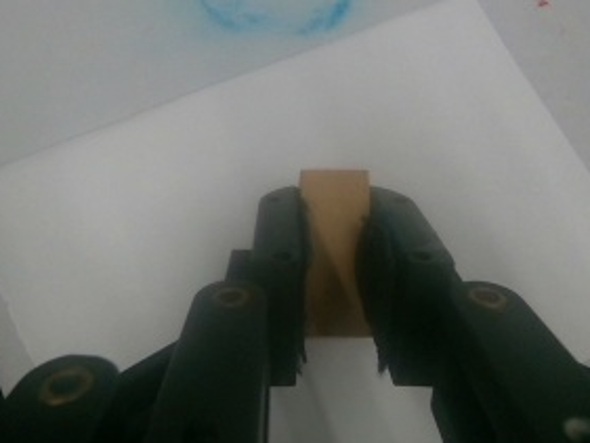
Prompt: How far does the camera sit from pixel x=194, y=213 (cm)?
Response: I'd say 11.8 centimetres.

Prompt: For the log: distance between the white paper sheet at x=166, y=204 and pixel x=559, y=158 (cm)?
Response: 10.9 centimetres

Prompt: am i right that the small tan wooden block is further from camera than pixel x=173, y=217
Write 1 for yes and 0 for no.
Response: 0

